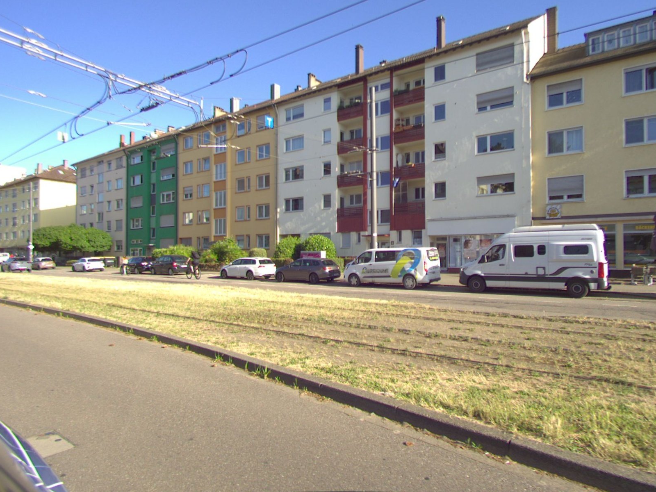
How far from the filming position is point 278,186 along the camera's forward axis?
38684mm

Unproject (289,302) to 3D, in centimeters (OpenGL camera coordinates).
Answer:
(-93, -135, -1009)

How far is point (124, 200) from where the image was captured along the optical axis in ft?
186

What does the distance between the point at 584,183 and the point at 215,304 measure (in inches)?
910

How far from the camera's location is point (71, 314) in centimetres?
930

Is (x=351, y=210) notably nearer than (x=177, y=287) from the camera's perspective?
No

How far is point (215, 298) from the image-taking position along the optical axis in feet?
36.8

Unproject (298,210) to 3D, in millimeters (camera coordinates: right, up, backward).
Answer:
(-2629, 3094, -37116)

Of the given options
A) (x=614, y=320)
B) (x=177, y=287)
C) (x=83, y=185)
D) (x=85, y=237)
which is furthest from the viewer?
(x=83, y=185)

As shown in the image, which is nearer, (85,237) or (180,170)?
(180,170)

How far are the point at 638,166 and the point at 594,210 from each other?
10.3 ft

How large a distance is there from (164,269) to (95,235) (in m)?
27.4

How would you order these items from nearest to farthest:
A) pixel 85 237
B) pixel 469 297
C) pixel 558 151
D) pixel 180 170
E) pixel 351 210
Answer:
pixel 469 297 < pixel 558 151 < pixel 351 210 < pixel 180 170 < pixel 85 237

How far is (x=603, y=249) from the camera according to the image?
14876mm

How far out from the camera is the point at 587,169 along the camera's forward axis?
23495 mm

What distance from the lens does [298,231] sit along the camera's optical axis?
122 feet

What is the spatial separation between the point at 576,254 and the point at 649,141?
1193 cm

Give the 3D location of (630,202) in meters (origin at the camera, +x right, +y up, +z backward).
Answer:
(16.99, 2.35, -22.21)

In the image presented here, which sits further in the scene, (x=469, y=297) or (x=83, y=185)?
(x=83, y=185)

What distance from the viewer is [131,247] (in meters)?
56.2

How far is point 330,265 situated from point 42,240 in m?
51.5

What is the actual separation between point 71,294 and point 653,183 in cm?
2747

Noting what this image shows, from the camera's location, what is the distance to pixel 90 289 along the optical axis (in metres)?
13.7
